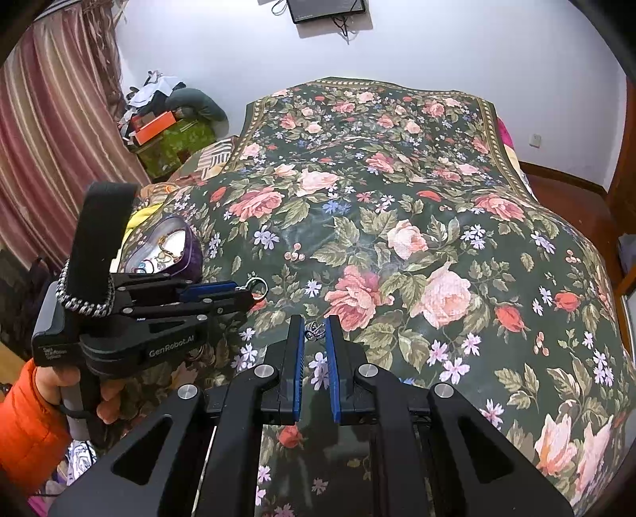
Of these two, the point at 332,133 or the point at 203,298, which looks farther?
the point at 332,133

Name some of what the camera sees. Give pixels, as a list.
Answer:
- small silver ring (315, 330)

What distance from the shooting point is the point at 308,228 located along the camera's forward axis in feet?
0.737

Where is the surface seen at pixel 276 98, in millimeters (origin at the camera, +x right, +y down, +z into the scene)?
(-100, -488, 606)

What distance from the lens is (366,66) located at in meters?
1.018

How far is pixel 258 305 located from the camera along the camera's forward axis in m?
0.215

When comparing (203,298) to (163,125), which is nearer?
(203,298)

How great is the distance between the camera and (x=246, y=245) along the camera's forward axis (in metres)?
0.239

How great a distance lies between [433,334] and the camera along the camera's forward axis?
127mm

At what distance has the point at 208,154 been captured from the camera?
1.016 metres

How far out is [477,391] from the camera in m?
0.087

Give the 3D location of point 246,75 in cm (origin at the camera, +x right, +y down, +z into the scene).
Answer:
(-40.6, -120.5, 120.3)

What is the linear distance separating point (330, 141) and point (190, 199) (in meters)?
0.324

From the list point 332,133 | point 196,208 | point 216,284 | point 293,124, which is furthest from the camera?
point 293,124

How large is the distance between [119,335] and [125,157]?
189.6cm

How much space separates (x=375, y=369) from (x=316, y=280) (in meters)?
0.134

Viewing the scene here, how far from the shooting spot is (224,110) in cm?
144.0

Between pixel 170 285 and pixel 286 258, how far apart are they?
107mm
